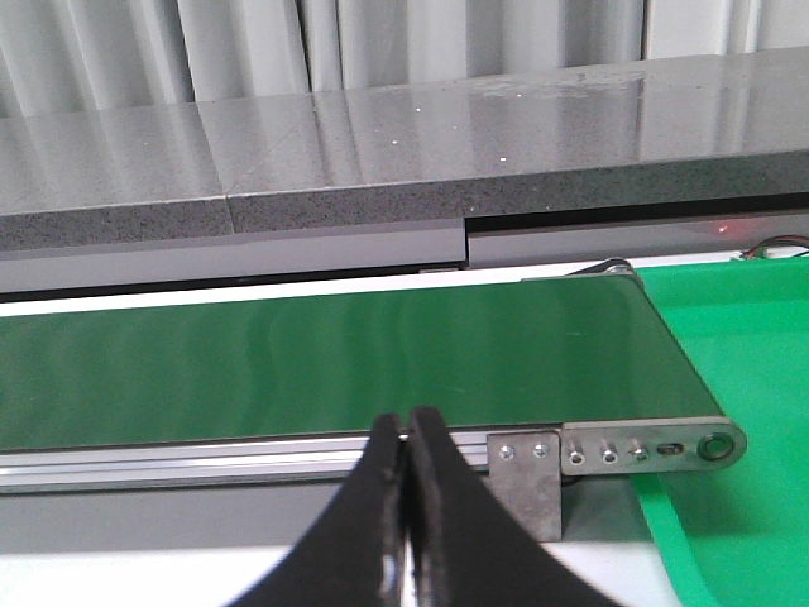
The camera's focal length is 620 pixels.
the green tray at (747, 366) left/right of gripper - Right.
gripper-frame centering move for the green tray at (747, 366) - Right: 9.2 in; down: 5.1 in.
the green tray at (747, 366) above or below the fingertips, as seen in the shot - Above.
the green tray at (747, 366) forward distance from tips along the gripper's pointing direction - 11.4 in.
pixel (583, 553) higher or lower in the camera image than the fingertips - Lower.
